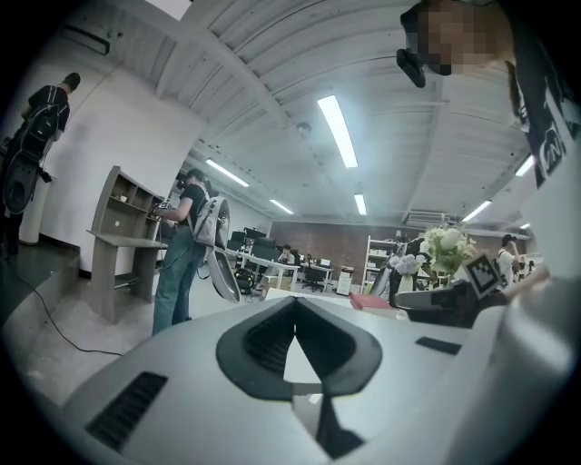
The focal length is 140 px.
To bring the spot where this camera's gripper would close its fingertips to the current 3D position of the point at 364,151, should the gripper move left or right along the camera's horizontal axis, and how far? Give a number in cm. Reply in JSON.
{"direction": "right", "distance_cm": 124.2}

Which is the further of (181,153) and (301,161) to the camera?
(301,161)

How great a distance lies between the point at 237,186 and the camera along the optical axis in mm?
4389

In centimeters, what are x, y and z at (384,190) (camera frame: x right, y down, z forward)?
(228.1, -104.9, 301.9)

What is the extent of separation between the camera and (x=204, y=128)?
204.4 cm

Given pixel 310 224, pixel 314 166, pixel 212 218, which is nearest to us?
pixel 212 218

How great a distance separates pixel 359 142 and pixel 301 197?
282.6cm

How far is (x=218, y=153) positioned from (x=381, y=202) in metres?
4.645

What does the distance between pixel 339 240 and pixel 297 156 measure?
3.481 metres

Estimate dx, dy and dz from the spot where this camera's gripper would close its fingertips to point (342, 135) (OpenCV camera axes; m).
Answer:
(0.606, -1.264, 1.358)

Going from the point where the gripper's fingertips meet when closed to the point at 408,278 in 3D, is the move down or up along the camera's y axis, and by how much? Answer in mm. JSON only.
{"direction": "down", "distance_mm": 185}

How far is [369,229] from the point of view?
4635mm

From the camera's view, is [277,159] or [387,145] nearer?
[387,145]

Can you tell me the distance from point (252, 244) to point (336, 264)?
3.189 m

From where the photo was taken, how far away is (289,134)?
188.3 centimetres

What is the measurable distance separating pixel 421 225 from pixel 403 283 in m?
4.909

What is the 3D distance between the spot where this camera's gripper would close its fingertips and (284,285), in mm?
2773

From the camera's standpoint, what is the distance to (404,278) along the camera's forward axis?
0.578 m

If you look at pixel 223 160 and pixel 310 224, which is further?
pixel 310 224

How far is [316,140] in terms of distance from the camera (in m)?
2.117

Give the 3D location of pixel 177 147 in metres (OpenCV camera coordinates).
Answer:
(-1.867, -1.356, 1.604)

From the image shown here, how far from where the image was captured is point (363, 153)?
2.119 meters

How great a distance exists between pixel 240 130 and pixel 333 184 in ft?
8.247

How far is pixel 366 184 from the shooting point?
302.6 centimetres

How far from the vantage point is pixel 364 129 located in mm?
1651

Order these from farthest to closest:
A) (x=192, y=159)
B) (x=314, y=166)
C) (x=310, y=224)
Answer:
(x=310, y=224)
(x=192, y=159)
(x=314, y=166)

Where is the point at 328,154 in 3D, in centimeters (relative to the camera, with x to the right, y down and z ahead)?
(66.4, -149.0, 241.0)
